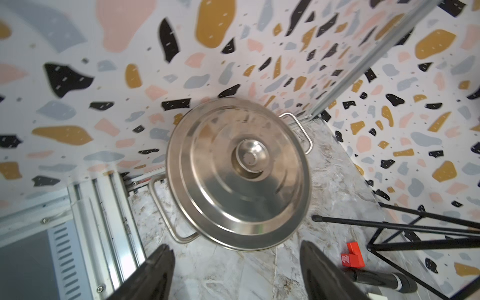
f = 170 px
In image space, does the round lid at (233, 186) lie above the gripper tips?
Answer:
Yes.
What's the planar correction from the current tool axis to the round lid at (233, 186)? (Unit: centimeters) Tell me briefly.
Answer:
It's 0.6 cm left and 7.0 cm down.
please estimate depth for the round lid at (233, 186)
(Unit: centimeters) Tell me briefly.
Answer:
26.1 cm, roughly.
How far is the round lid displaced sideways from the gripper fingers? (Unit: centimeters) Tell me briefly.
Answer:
About 0.6 cm left.
